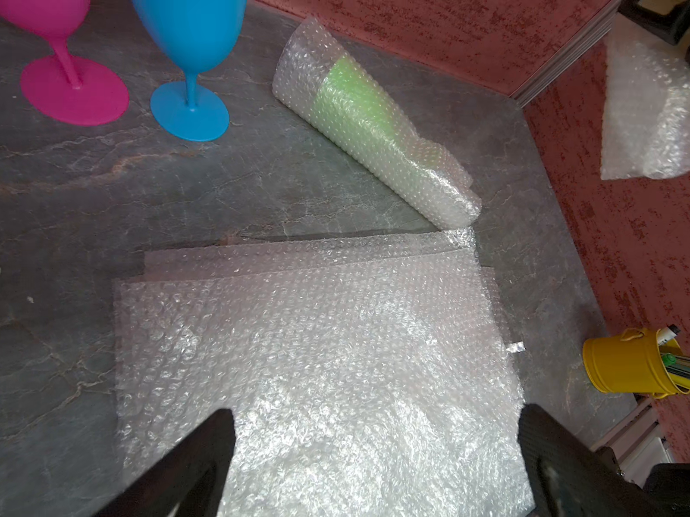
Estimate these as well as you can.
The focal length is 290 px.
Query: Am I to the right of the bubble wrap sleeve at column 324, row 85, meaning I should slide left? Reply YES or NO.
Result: YES
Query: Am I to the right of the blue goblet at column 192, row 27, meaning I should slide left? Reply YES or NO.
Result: YES
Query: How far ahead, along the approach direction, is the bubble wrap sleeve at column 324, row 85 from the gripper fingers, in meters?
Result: 0.33 meters.
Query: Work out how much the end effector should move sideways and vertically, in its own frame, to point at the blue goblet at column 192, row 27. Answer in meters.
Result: Shift 0.14 meters left and 0.13 meters up.
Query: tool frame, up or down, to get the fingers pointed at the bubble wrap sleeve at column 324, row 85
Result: It's up.
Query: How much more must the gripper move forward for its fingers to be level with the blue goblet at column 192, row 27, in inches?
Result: Around 8 inches forward.
